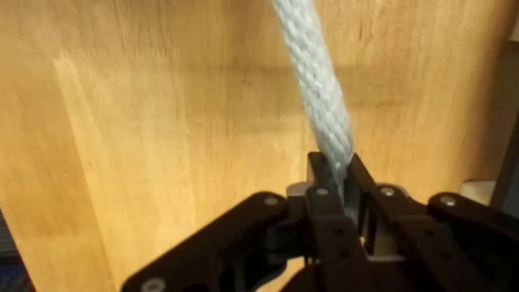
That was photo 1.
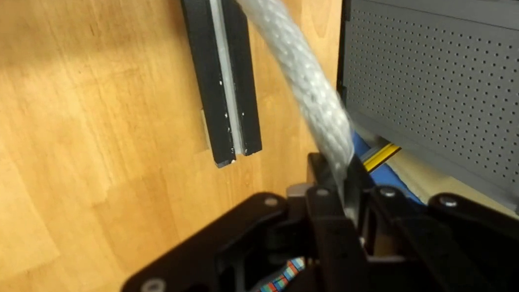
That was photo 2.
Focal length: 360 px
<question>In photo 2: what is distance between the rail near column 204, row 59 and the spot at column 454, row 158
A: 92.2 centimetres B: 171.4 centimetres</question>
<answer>A</answer>
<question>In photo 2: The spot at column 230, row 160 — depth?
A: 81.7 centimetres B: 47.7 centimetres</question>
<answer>B</answer>
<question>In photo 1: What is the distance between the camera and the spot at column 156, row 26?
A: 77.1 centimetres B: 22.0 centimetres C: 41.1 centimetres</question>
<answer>B</answer>
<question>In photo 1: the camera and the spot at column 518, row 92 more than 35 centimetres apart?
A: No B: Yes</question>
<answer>A</answer>
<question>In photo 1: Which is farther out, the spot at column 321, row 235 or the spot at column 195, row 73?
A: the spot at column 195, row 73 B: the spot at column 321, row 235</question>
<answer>A</answer>
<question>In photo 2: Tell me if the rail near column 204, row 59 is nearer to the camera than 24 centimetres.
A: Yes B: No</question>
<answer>B</answer>
